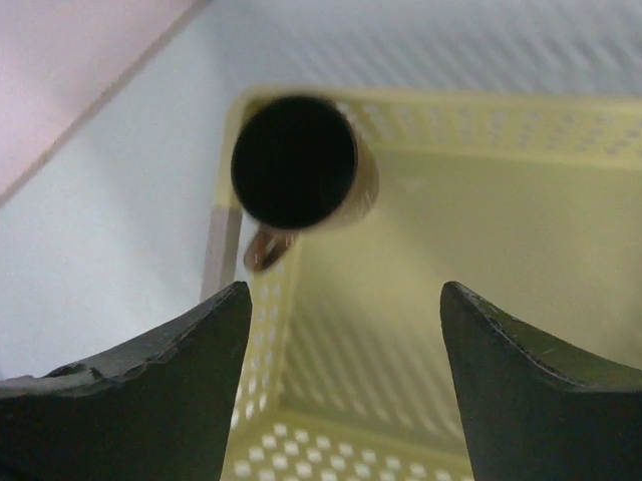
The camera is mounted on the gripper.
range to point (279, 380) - 301 millimetres
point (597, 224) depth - 236 millimetres
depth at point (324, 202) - 291 millimetres
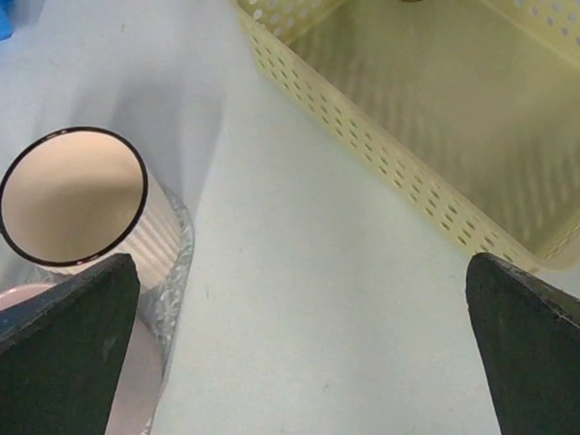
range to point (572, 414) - 92 millimetres
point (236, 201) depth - 422 millimetres
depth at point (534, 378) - 107 millimetres
